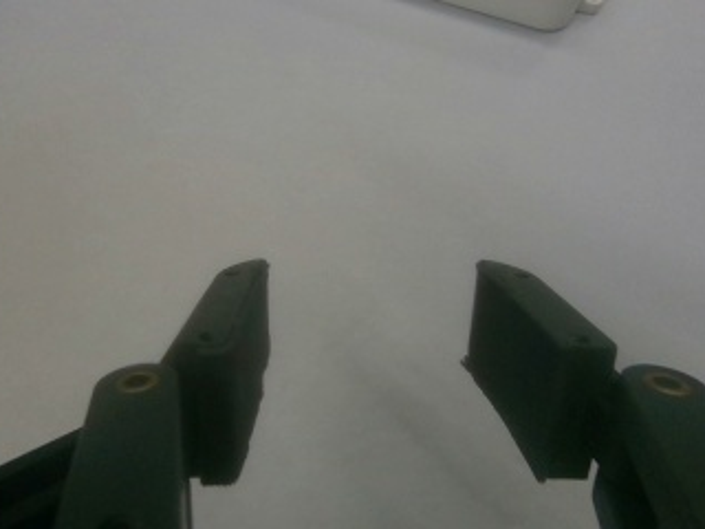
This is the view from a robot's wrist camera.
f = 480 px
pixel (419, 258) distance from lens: 6.8 inches
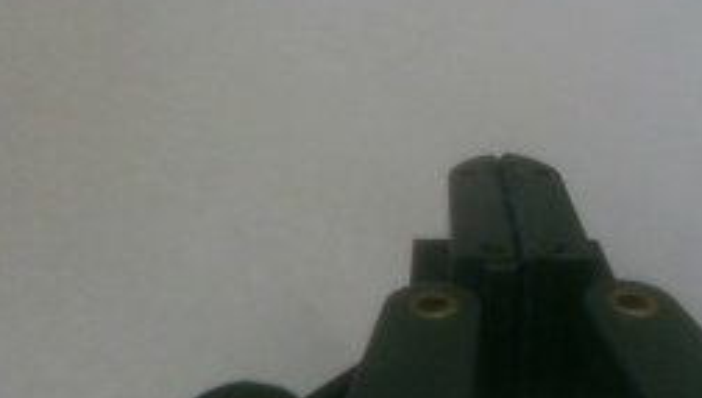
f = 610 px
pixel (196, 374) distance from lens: 6.5 inches
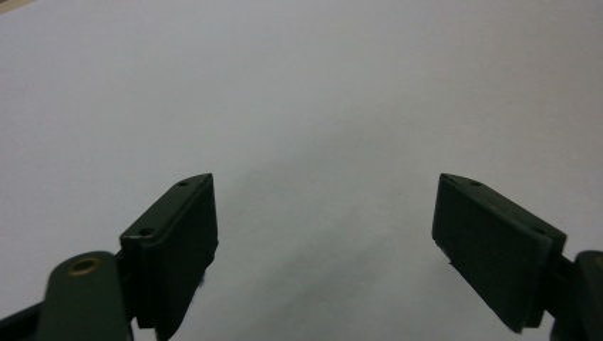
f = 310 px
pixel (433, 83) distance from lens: 7.1 inches
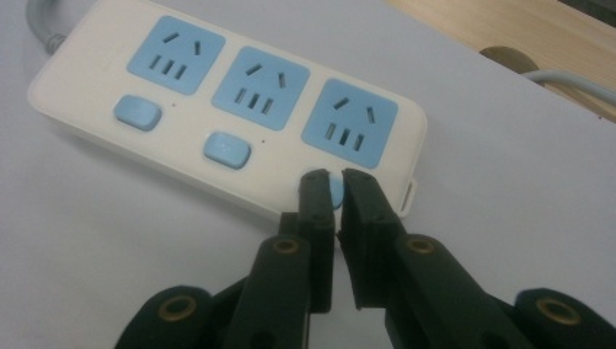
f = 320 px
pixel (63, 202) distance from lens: 5.9 inches
